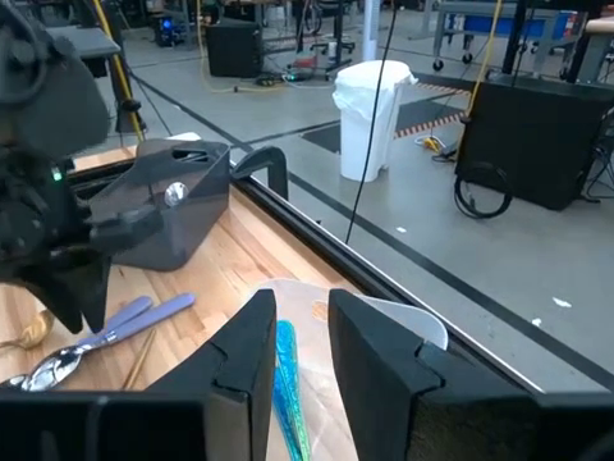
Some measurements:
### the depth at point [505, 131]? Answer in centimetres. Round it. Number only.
211

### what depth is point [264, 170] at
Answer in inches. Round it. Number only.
25

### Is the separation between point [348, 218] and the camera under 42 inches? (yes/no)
no

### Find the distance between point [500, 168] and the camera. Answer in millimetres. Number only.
2186

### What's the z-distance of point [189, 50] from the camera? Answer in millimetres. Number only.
5303

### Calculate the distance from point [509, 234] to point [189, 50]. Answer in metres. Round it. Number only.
4.76

